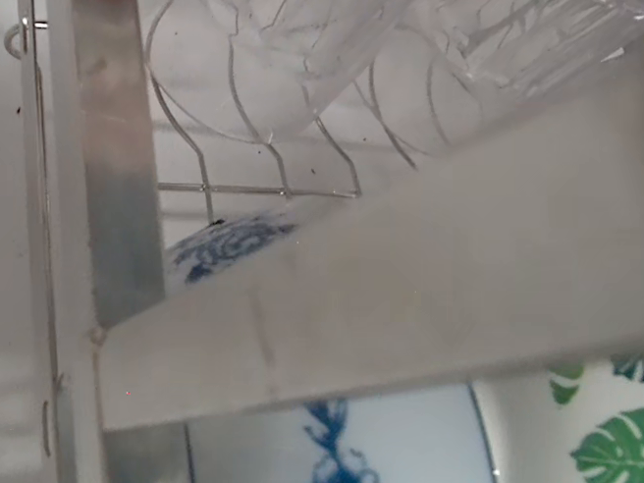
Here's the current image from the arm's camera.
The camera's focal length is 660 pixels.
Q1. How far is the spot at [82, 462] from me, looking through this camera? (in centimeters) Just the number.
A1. 8.2

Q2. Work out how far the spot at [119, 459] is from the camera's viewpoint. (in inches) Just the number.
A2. 3.1

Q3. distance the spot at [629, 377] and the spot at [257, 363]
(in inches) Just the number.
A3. 5.2

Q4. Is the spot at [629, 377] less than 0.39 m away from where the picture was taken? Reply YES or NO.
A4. YES

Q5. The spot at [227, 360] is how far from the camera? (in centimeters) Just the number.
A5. 6.4

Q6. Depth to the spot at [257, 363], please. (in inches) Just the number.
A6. 2.4

